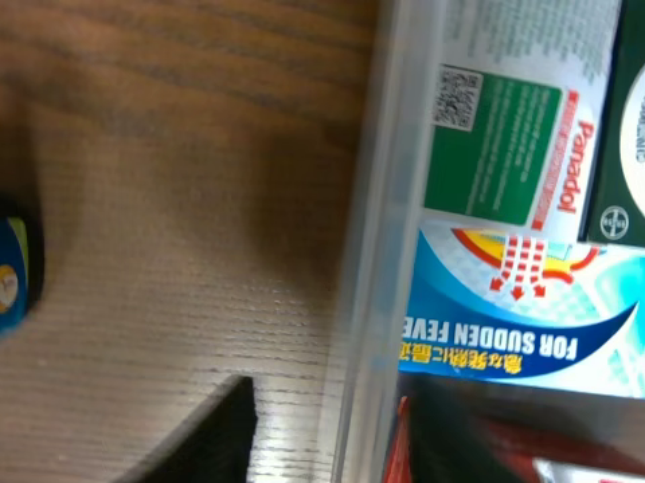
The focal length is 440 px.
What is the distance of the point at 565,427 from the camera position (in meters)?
0.169

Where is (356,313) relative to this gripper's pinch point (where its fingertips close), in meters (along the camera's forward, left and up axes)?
(0.061, -0.014, 0.008)

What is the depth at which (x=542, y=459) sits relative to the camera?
14.1 cm

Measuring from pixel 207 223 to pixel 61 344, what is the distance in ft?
0.221

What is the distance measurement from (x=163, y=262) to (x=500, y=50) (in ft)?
0.403

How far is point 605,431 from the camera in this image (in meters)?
0.171

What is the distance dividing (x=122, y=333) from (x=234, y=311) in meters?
0.040

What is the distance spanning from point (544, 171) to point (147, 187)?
0.124 meters

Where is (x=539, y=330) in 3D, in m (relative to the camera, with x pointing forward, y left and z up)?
(0.133, -0.066, -0.027)

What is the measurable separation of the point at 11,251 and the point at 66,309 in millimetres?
29

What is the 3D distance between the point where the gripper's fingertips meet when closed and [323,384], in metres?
0.068

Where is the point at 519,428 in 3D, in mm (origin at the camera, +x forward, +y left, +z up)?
(166, -75, -72)

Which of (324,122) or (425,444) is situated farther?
(324,122)

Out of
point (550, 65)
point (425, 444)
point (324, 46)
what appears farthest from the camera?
point (324, 46)

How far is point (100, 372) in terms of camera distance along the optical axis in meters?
0.155

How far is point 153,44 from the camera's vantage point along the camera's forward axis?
150 millimetres

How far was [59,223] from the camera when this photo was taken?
0.495 ft

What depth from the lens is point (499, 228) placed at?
0.358ft

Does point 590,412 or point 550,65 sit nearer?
point 550,65

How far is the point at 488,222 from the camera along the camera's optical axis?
0.355ft

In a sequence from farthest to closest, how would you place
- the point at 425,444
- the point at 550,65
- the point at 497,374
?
the point at 497,374
the point at 550,65
the point at 425,444

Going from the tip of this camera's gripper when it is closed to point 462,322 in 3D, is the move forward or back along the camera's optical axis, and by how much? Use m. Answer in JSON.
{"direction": "forward", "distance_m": 0.036}

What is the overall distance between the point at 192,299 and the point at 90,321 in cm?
3.7

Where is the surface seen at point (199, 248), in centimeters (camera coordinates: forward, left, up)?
(15.5, 4.4, -0.3)

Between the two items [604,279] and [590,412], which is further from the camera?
[590,412]

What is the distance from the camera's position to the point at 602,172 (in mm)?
106

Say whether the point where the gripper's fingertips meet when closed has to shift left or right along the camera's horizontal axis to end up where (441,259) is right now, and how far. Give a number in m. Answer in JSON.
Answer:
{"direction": "right", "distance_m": 0.036}
